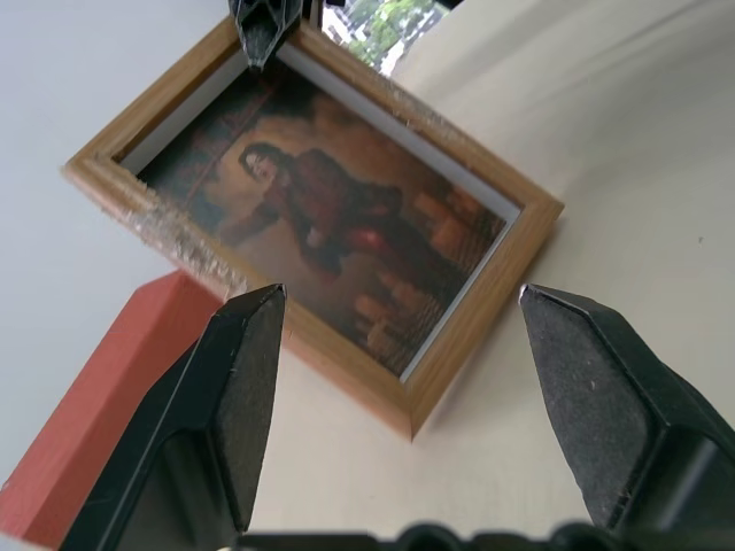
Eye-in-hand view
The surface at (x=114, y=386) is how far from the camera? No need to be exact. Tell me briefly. I'd say 0.32 meters.
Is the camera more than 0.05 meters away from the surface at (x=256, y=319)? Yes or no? yes
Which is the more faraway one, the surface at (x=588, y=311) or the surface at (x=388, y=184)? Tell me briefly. It's the surface at (x=388, y=184).
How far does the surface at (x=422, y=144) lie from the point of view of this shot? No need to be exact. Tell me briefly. I'd estimate 0.21 meters.
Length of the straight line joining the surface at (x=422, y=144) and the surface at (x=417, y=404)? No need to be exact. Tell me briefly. I'd say 0.12 meters.
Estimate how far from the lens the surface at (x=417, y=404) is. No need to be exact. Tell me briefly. I'd say 0.17 meters.
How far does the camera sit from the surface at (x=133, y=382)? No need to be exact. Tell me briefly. Somewhere near 0.33 meters.
